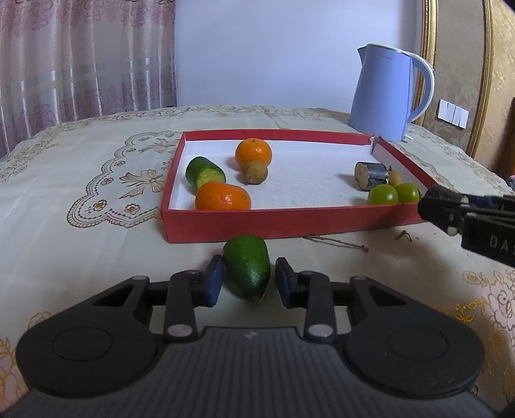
Input: To slide the orange near (215, 195) toward the blue electric kettle, which way do I push it, left or right, from the camera's view?
Output: Right
Input: Suppose wrapping paper unrolled sideways across the frame reached the orange near (215, 195) first and the blue electric kettle second. Which edge, left or right, did it start at?
Output: Left
Input: Which of the orange near (215, 195) or the blue electric kettle leaves more empty space between itself and the bottom of the image?
Output: The blue electric kettle
Input: If the small brown fruit near (254, 170) is ranked as less distant from the camera than the blue electric kettle, is that ranking correct or wrong?
Output: Correct
